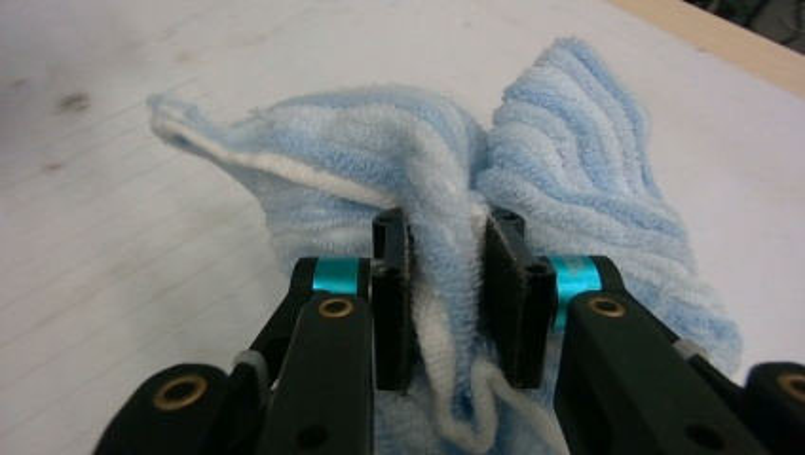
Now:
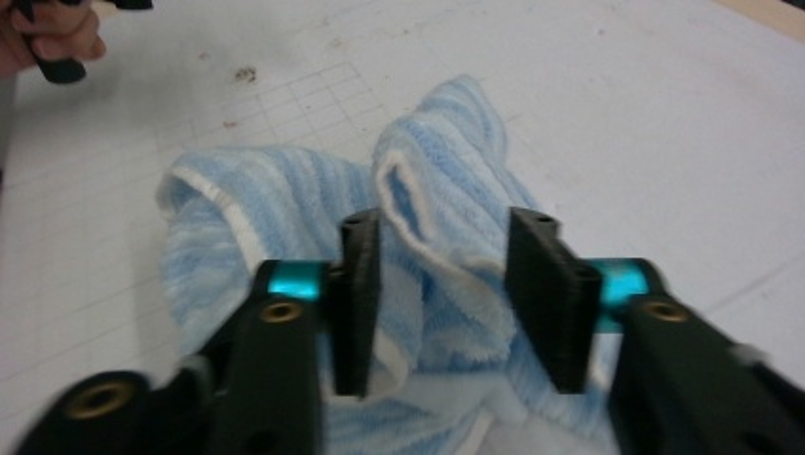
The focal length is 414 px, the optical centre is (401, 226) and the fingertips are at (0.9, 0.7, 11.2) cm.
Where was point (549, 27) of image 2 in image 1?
[414, 22]
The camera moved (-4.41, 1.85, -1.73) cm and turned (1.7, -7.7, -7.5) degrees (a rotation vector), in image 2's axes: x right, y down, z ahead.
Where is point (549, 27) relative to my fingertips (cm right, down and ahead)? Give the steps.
Match in image 1: (414, 22)
Lens distortion: small
With the camera's turn undone = (414, 22) rotated by (-1.7, 7.7, 7.5) degrees = (496, 41)
Parallax in x = 496 - 549 = -53 px
Pixels from centre = 496 - 401 = 95 px
Depth = (focal length · move right - pixels from centre · move ahead) / parallax = (414 · (-4.41) - 95 · (-1.73)) / (-53) = (-1825.74 - (-164.35)) / (-53) = -1661.39 / (-53) = 31.3 cm
Right of the camera ≈ 11.2 cm
Down from the camera ≈ -15.2 cm
From the fingertips = (right, down, depth) - fingertips = (11.2, -15.2, 31.3) - (0.9, 0.7, 11.2) = (10.3, -15.9, 20.1) cm
Between the fingers? no
